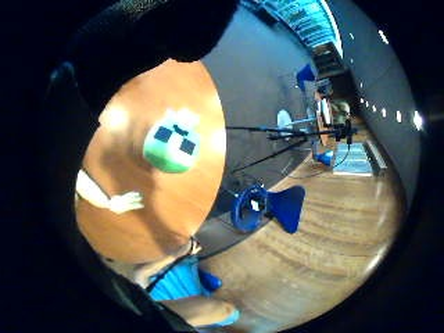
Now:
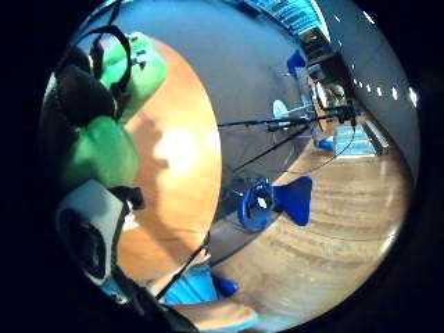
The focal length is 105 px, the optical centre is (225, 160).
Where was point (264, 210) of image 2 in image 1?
[256, 213]
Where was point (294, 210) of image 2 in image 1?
[285, 217]
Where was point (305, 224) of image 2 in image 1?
[294, 232]
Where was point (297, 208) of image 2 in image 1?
[288, 216]
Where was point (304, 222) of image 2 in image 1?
[293, 230]
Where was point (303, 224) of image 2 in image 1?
[291, 231]
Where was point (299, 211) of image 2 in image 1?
[289, 219]
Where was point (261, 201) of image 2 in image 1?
[254, 204]
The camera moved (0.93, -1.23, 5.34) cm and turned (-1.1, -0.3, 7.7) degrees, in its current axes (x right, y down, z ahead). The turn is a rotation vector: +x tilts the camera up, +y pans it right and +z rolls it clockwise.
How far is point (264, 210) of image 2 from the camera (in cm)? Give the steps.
Match in image 1: (256, 213)
Lens distortion: too large to triangulate
Depth ≈ 80.4 cm
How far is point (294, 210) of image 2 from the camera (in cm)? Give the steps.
Match in image 1: (285, 217)
Lens distortion: too large to triangulate
Depth ≈ 70.6 cm
